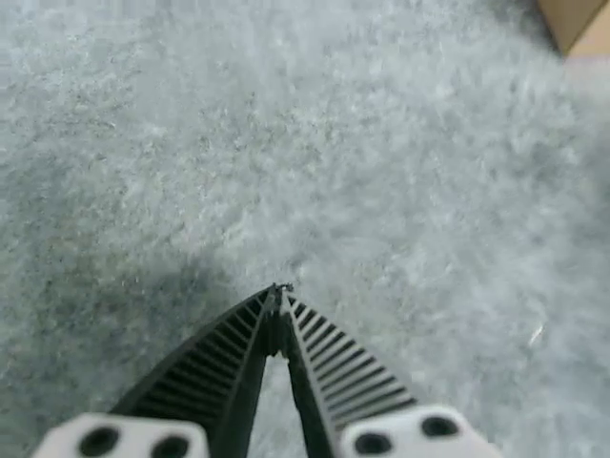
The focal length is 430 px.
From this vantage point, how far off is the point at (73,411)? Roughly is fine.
165 millimeters.
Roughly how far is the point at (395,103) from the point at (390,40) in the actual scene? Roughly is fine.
41 millimeters.
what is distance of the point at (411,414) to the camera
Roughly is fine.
76 millimeters.
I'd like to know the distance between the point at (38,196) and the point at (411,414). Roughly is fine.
195 millimeters.
